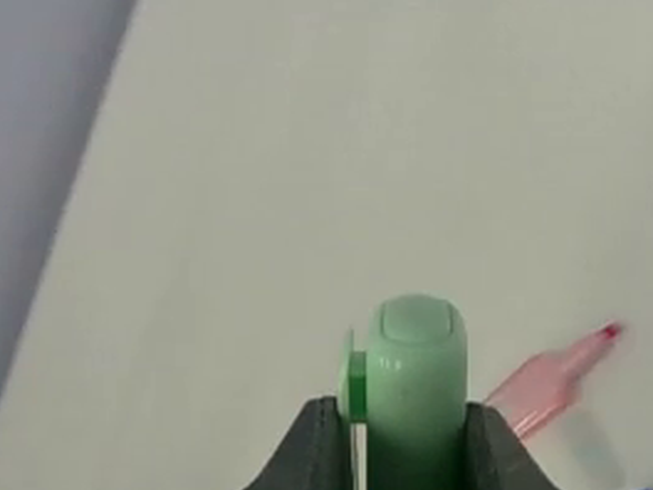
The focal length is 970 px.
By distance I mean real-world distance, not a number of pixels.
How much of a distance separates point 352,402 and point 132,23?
745mm

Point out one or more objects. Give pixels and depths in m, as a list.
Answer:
- mint cap (416, 352): 0.130 m

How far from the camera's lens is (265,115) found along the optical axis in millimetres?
645

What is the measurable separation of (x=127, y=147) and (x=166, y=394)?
0.745ft

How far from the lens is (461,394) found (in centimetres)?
13.4

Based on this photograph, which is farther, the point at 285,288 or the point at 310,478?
the point at 285,288

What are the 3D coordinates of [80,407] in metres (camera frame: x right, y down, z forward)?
(-0.173, 0.116, 0.700)

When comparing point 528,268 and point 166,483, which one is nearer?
point 528,268

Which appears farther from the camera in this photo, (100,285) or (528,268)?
(100,285)

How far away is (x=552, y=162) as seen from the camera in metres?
0.457

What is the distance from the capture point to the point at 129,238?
72.2 centimetres

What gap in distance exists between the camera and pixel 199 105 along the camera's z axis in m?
0.710

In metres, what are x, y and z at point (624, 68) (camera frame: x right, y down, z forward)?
(0.139, -0.082, 0.444)

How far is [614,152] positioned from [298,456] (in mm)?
350

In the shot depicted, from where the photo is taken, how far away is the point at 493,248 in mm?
466

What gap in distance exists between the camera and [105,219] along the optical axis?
0.760 m

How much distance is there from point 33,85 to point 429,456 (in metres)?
0.759

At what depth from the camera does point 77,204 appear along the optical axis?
0.799 metres
